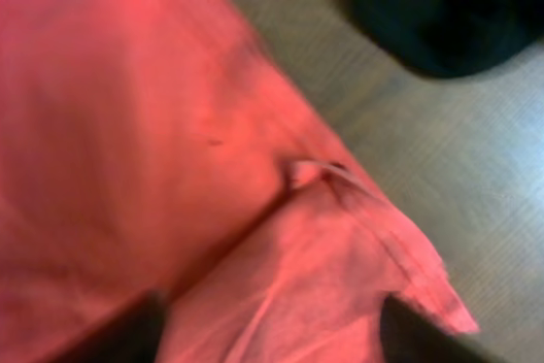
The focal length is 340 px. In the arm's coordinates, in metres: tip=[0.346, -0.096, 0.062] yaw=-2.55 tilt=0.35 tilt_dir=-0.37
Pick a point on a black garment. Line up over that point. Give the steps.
Black garment: pixel (450, 37)
Going straight down, the gripper lands at: (297, 242)
Gap right in the picture ≈ 0.059 m
Gap up in the picture ≈ 0.086 m
Picture right, in the arm's axes = (cos(yaw), sin(yaw)) = (cos(-2.55), sin(-2.55)) = (-0.830, -0.558)
Picture up, in the arm's axes = (-sin(yaw), cos(yaw)) = (0.558, -0.830)
Move = gap right × picture right + gap up × picture up = 0.059 × (-0.830, -0.558) + 0.086 × (0.558, -0.830) = (-0.001, -0.104) m
Goal = tip + move = (0.346, -0.096) + (-0.001, -0.104) = (0.345, -0.200) m
Distance to move = √((-0.001)² + (-0.104)²) = 0.104 m
Lined up to begin with (within 0.02 m)? 0.104 ≥ 0.02, so no
